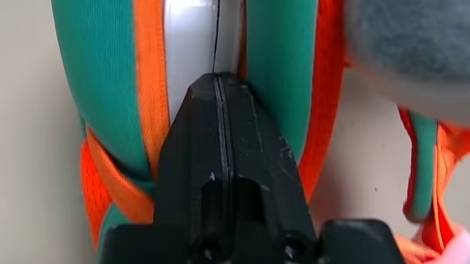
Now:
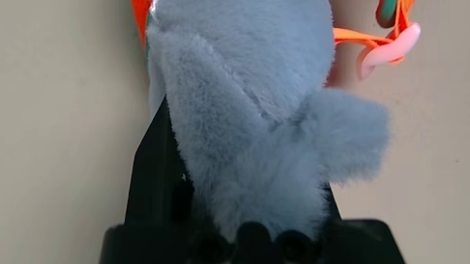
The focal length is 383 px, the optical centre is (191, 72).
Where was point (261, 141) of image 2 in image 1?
moved
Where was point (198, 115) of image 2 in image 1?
moved
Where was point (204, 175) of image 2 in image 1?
moved
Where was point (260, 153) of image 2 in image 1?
moved
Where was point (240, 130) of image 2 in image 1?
moved
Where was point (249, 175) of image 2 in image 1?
moved
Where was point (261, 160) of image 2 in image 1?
moved
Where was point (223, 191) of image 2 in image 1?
moved
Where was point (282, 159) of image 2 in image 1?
moved
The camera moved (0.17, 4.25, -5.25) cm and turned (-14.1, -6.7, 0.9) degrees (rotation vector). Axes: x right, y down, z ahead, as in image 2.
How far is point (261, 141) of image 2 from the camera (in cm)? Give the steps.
Same point in image 1: it moved, so can't triangulate
Depth by eye: about 7.8 cm
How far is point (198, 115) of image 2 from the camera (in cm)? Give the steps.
Same point in image 1: it moved, so can't triangulate
Depth by eye: about 8.1 cm
